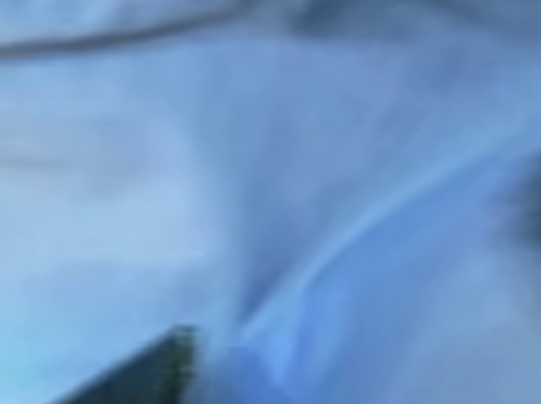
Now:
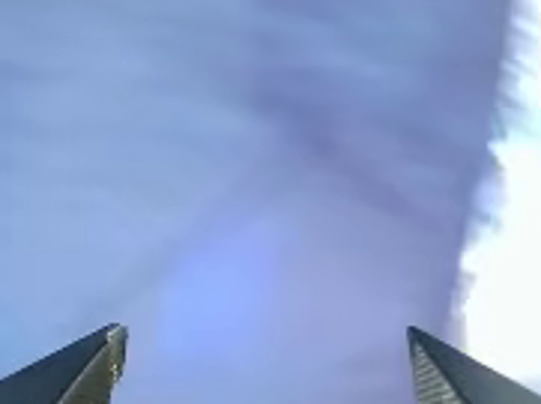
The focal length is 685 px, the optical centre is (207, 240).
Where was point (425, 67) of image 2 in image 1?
out of view
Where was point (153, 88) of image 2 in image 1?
out of view
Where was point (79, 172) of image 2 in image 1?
out of view
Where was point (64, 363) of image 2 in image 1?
on the gripper
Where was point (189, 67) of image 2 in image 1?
out of view
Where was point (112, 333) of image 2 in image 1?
on the gripper
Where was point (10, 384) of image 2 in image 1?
on the gripper
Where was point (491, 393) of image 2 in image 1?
on the gripper
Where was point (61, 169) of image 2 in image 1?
out of view
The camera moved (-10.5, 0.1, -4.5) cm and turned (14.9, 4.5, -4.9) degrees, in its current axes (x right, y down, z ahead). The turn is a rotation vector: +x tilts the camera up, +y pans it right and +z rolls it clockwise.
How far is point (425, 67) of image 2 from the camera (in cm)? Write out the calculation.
In image 1: out of view, so can't triangulate
Depth by eye ≈ 24.7 cm
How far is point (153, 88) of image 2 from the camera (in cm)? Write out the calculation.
In image 1: out of view, so can't triangulate
Depth by eye ≈ 27.2 cm
